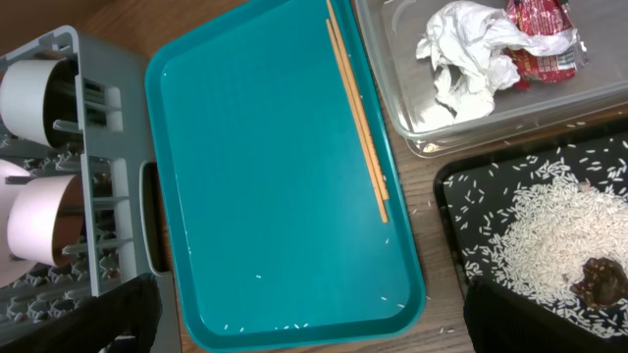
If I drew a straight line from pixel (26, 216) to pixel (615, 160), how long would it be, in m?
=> 0.599
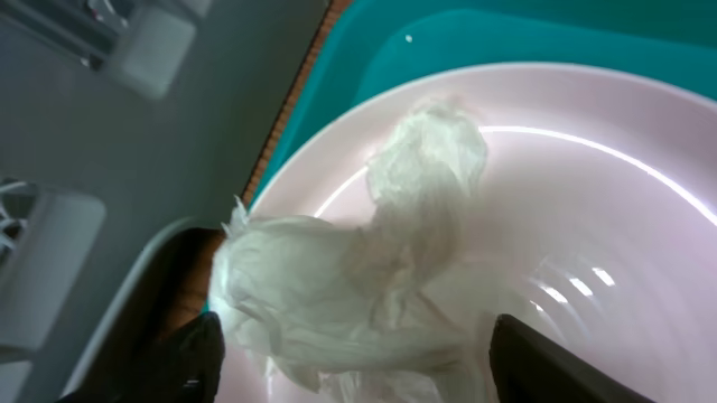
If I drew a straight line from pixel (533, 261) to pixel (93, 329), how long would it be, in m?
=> 0.149
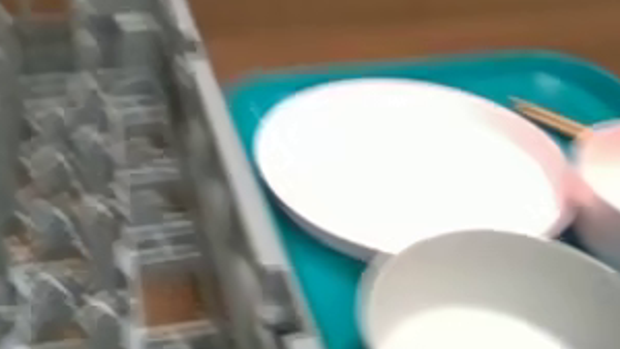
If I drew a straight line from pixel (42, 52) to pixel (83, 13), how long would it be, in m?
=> 0.042
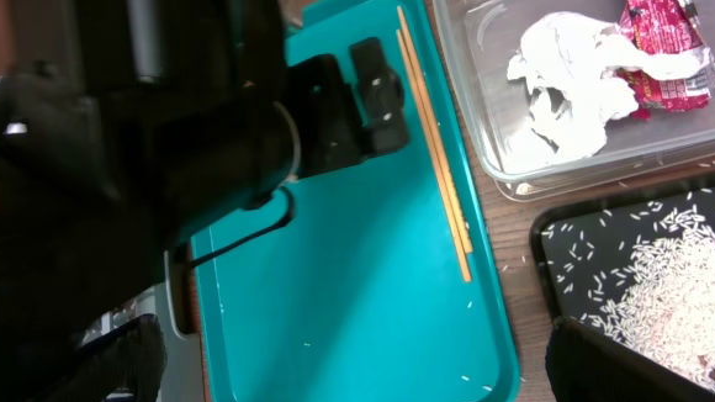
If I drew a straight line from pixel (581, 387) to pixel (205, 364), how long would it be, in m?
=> 0.434
